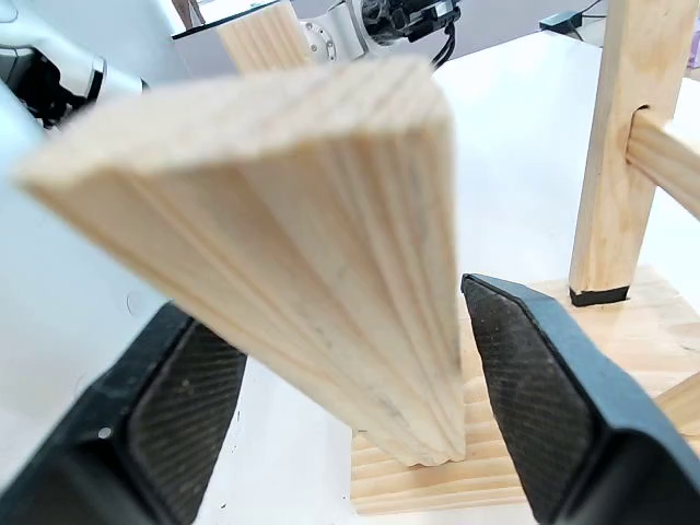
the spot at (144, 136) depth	4.9 centimeters
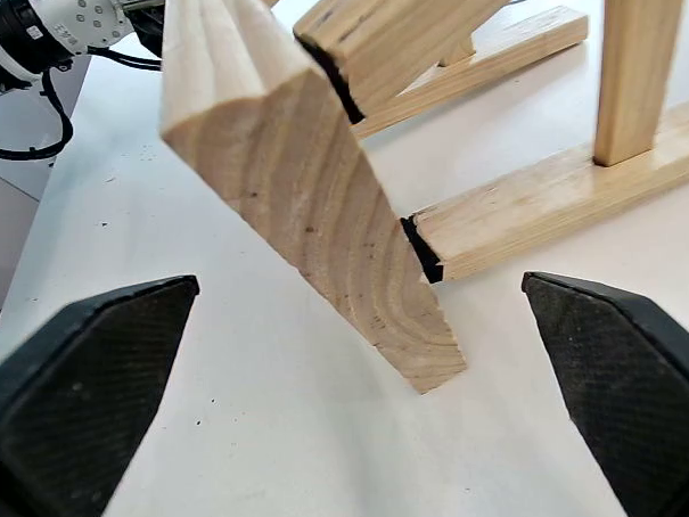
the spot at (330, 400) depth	16.3 centimeters
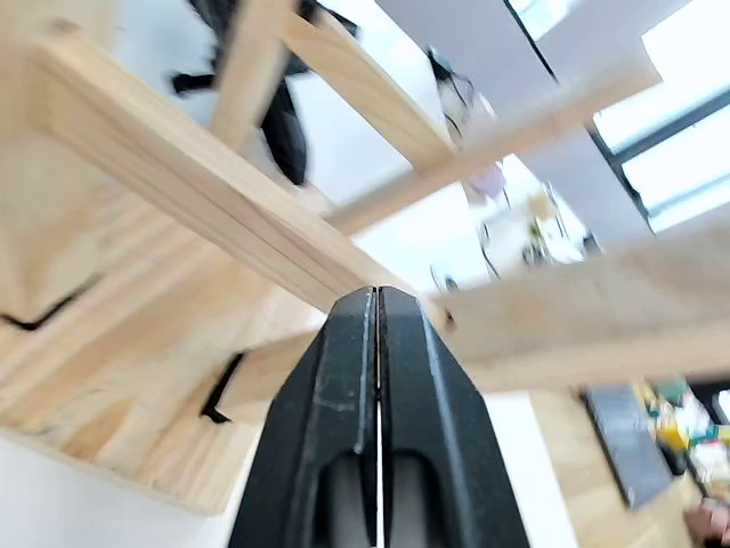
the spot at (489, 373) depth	11.4 centimeters
